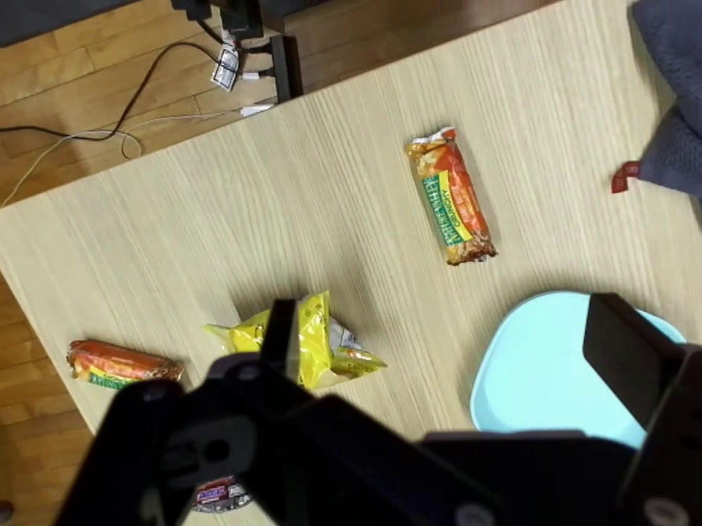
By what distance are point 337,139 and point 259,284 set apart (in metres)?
0.168

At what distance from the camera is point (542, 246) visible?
50.3 centimetres

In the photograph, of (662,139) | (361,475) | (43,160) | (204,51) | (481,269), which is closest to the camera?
(361,475)

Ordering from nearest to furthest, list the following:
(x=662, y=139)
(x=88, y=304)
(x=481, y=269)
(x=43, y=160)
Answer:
1. (x=662, y=139)
2. (x=481, y=269)
3. (x=88, y=304)
4. (x=43, y=160)

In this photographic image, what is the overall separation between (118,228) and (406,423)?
36.6 cm

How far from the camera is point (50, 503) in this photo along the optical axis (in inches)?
65.44

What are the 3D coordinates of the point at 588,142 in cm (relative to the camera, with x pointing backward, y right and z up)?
(-46.8, 20.7, 10.5)

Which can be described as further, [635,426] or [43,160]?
[43,160]

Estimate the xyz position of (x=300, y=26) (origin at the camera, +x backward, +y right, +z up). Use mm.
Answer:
(-1117, -108, 499)

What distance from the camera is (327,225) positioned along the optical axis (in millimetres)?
516

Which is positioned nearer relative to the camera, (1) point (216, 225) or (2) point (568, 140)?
(2) point (568, 140)

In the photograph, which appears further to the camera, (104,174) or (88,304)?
(88,304)

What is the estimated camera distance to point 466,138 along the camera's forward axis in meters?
0.476

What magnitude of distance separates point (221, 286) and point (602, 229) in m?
0.373

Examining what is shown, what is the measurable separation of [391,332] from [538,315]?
14.4cm

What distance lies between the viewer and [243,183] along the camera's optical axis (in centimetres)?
51.0

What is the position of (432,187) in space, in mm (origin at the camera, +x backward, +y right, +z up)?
(-468, 71, 66)

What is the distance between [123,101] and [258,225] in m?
0.872

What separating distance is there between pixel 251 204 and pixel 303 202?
5.1cm

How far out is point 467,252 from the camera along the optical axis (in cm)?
48.3

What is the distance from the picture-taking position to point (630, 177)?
47.3 centimetres

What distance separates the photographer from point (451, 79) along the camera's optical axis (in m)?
0.461

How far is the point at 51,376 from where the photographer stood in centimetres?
149.6
